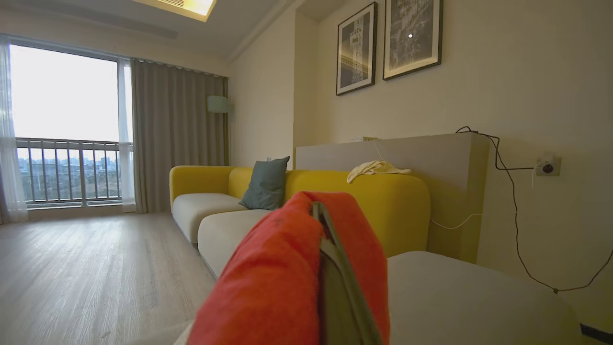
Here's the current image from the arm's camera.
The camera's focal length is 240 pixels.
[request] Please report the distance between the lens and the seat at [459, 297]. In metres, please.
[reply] About 0.608 m from the camera.
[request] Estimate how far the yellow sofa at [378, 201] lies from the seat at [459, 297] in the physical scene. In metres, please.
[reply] Straight line: 0.537 m.
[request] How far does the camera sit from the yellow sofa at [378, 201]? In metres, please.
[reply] 1.106 m.
